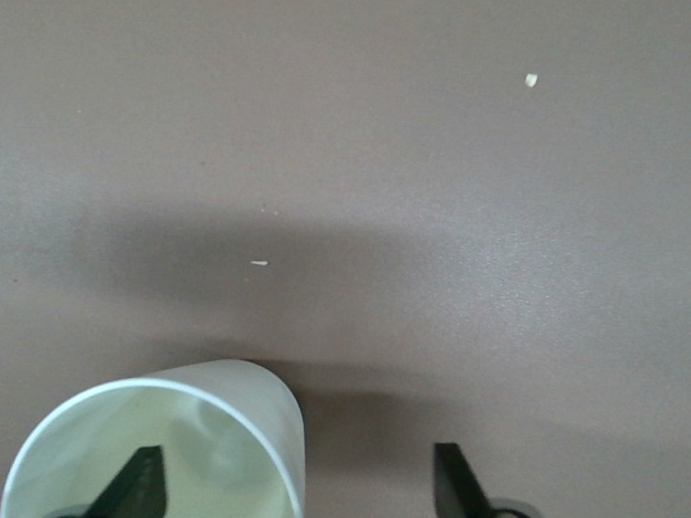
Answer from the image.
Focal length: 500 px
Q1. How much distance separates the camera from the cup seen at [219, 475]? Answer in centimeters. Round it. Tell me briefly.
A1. The depth is 20cm.

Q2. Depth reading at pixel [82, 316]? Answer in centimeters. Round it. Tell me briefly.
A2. About 20cm from the camera.

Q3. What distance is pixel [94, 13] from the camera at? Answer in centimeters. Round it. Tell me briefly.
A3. 20cm.

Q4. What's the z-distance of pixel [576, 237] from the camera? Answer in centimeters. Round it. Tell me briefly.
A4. The depth is 19cm.

